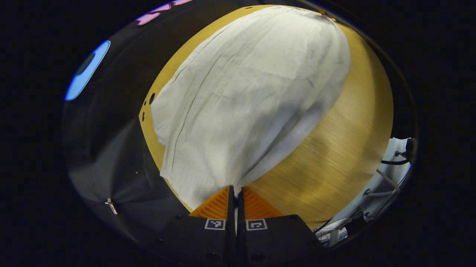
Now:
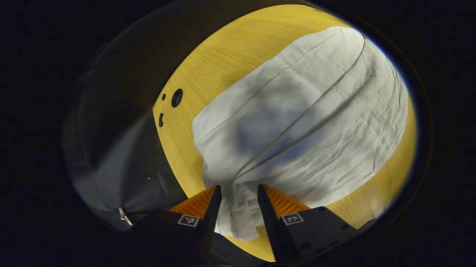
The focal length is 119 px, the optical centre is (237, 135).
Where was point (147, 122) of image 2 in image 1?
[137, 122]
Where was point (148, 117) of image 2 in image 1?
[136, 121]
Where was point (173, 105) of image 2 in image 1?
[150, 104]
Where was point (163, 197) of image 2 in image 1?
[149, 190]
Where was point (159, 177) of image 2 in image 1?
[146, 172]
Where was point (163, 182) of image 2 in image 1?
[149, 177]
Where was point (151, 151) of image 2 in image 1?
[138, 148]
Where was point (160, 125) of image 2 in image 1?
[143, 120]
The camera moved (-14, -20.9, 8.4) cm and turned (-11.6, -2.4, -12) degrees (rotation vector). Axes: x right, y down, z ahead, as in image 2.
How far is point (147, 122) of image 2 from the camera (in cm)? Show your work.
In image 1: (137, 122)
Lens distortion: too large to triangulate
Estimated depth: about 38.4 cm
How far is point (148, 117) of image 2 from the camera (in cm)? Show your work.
In image 1: (136, 121)
Lens distortion: too large to triangulate
Estimated depth: about 38.0 cm
